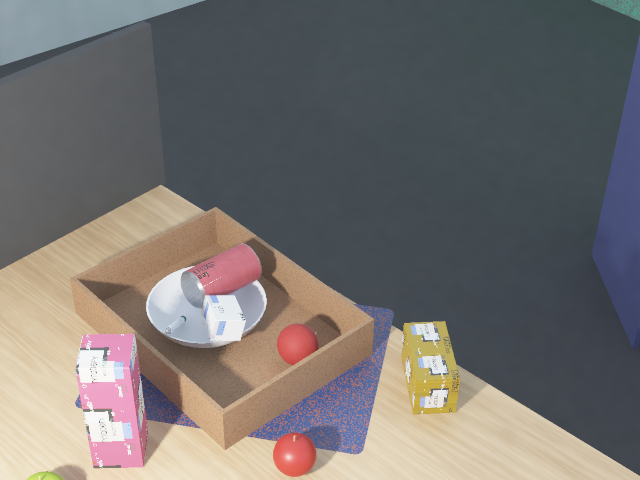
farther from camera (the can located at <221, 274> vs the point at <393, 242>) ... the point at <393, 242>
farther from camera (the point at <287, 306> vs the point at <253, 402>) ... the point at <287, 306>
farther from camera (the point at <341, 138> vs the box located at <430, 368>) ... the point at <341, 138>
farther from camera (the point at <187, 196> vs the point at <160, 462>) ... the point at <187, 196>
